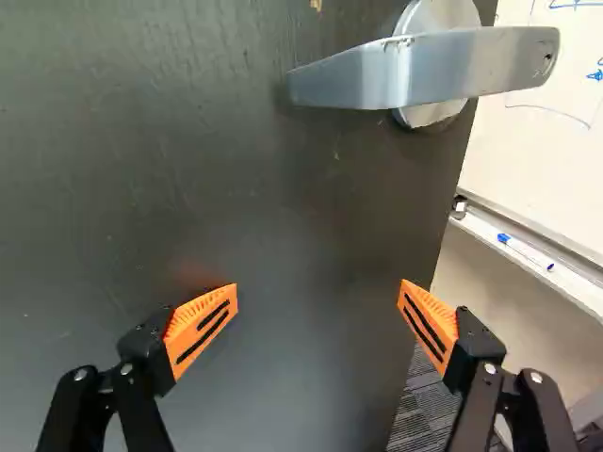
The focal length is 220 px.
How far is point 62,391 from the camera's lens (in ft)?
0.294

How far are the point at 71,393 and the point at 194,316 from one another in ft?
0.188

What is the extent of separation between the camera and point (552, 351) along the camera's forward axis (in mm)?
578

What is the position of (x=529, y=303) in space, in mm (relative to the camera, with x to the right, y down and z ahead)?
(628, 194, 628)

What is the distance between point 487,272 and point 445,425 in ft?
1.780

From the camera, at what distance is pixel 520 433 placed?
0.092 meters

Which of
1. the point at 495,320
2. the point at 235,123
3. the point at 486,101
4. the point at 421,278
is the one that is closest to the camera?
the point at 235,123

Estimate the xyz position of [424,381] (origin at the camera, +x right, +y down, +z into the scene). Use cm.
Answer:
(45.0, 57.3, 87.1)

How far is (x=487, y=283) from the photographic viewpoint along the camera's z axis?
74.5cm

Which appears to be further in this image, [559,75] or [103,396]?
[559,75]

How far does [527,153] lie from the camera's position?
465 millimetres

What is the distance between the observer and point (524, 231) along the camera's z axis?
506mm

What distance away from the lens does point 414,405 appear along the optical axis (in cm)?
80.7

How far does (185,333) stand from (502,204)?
2.292 feet

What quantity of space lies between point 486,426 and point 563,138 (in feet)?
1.872

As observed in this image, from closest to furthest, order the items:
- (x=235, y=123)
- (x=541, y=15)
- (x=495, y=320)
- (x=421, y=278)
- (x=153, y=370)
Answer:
(x=153, y=370) → (x=235, y=123) → (x=421, y=278) → (x=541, y=15) → (x=495, y=320)

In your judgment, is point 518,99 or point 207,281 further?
point 518,99

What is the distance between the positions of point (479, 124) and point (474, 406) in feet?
2.256

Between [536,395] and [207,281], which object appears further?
[207,281]

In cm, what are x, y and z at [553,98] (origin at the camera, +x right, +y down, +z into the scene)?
(45.1, -25.6, 39.6)

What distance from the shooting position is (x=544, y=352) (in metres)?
0.600

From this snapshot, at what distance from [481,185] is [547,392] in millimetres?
642

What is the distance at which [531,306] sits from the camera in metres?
0.618
